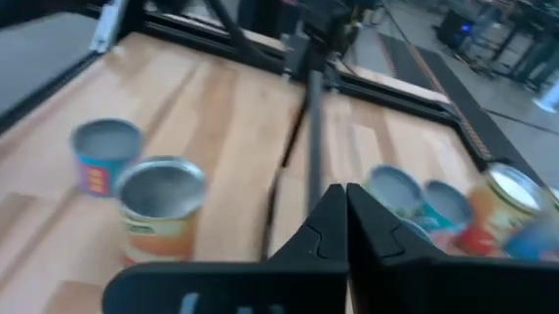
(1) If y coordinates were measured upward from the bottom edge of the photo, which of the orange-labelled can at pixel column 161, row 207 or the blue can at pixel column 104, row 153 would have the larger y?
Solution: the blue can
(2) A stop to keep the orange-labelled can at pixel column 161, row 207 from being dragged toward the gripper should go on which side of the orange-labelled can at pixel column 161, row 207, left or right, in the camera's view?
Solution: right
